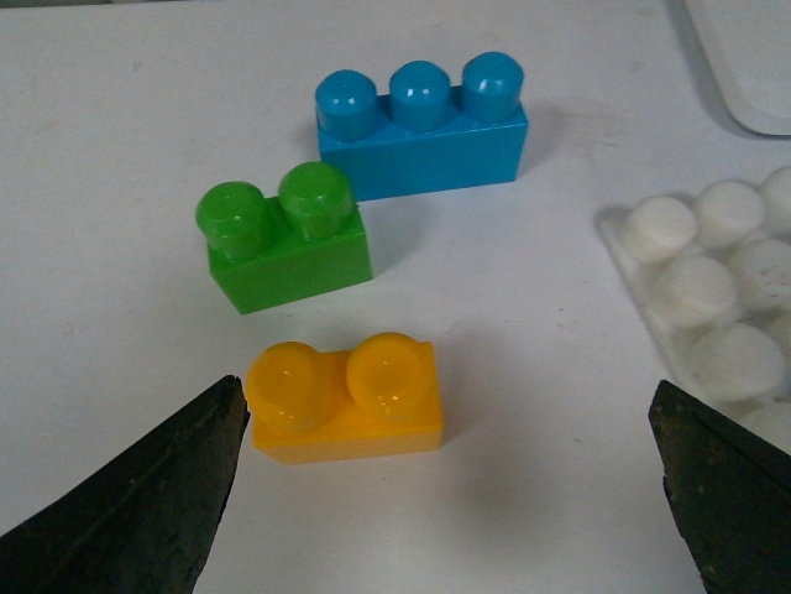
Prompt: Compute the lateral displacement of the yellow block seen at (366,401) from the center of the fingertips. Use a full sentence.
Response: I need to move sideways to line up with the yellow block seen at (366,401), and the move is 1.8 centimetres to the left.

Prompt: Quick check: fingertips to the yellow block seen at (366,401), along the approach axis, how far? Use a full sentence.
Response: Projected onto the approach axis, the distance from the fingertips to the yellow block seen at (366,401) comes to 3.3 centimetres.

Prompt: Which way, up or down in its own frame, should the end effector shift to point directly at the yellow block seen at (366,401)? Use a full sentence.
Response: For pointing at the yellow block seen at (366,401), the required vertical shift in the gripper's own frame is down.

